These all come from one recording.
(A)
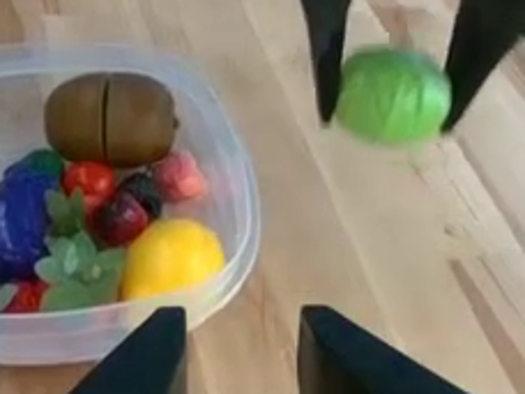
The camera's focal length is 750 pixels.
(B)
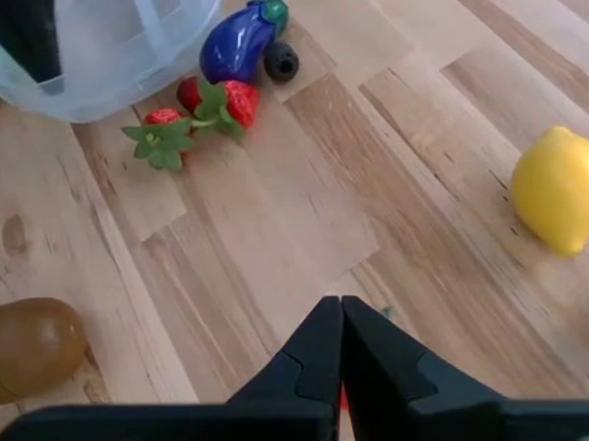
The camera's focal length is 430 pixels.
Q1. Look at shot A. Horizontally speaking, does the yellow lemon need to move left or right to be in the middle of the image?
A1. right

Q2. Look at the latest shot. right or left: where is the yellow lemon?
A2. right

